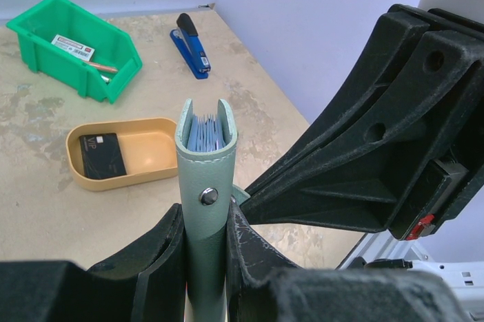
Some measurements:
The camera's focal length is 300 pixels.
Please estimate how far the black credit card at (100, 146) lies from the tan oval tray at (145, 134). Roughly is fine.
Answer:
3 inches
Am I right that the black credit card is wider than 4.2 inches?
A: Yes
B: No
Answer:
B
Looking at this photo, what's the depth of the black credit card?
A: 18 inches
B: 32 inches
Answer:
A
